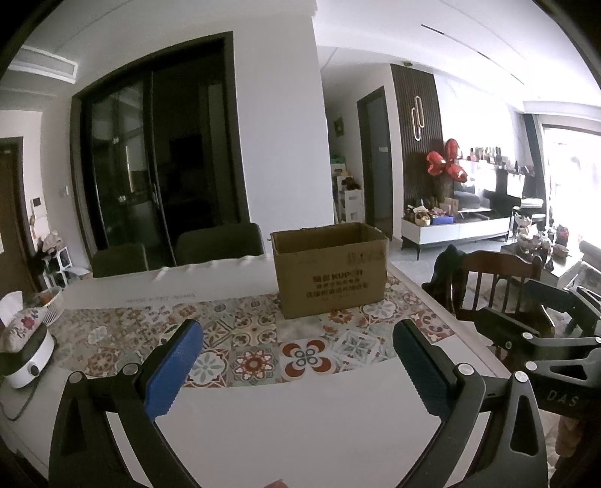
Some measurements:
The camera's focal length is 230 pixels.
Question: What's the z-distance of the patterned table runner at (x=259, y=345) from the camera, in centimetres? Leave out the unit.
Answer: 40.8

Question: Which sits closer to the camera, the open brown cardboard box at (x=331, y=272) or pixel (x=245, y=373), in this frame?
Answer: pixel (x=245, y=373)

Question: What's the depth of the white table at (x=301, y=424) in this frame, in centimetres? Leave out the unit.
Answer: 24.8

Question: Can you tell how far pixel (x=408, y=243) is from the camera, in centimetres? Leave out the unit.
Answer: 253.9

